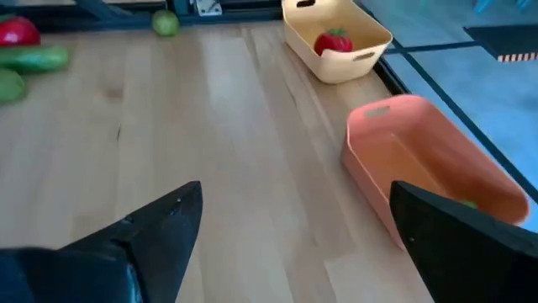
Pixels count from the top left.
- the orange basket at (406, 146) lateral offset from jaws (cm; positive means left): -20.7
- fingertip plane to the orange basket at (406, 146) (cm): 30.9
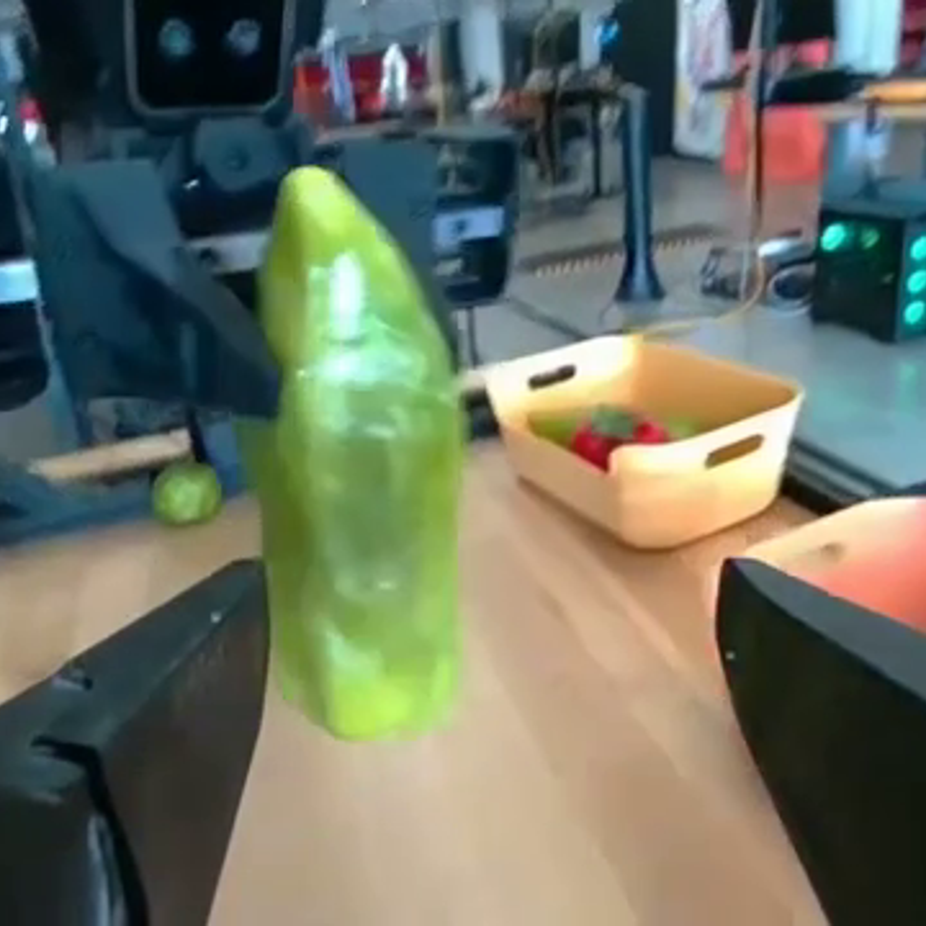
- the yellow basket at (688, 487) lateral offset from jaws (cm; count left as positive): -15.4
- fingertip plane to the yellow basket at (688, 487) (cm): 37.2
